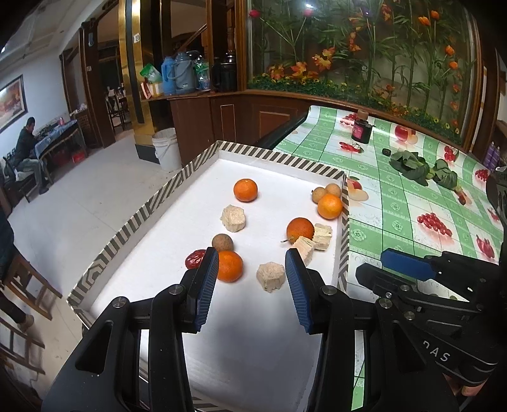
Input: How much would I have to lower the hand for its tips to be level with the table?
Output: I'd estimate 6.9 cm.
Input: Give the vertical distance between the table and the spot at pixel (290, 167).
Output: Its height is 2.3 cm.
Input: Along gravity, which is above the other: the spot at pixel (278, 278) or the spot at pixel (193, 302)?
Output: It's the spot at pixel (193, 302).
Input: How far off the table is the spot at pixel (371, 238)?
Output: It's 0.0 cm up.
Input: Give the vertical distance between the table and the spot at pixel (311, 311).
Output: Its height is 10.4 cm.
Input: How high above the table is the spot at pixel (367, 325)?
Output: Its height is 10.3 cm.
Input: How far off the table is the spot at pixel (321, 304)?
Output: It's 10.3 cm up.
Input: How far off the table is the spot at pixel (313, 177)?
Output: Its height is 1.6 cm.
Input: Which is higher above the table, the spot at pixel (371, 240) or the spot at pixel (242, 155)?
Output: It's the spot at pixel (242, 155).
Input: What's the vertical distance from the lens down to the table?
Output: The camera is at 18.3 cm.
